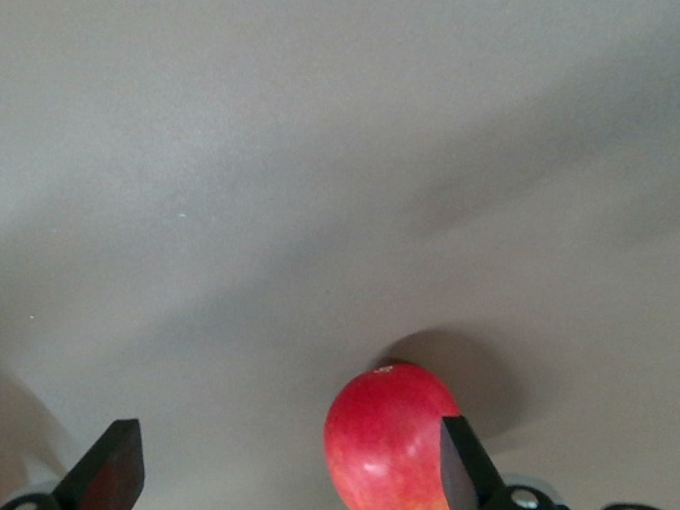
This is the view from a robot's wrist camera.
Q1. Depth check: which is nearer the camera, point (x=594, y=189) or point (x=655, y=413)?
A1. point (x=594, y=189)

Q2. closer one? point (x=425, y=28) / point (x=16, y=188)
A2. point (x=425, y=28)

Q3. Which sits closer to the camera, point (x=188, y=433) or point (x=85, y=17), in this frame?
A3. point (x=85, y=17)

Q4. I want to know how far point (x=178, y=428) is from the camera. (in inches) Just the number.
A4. 13.3

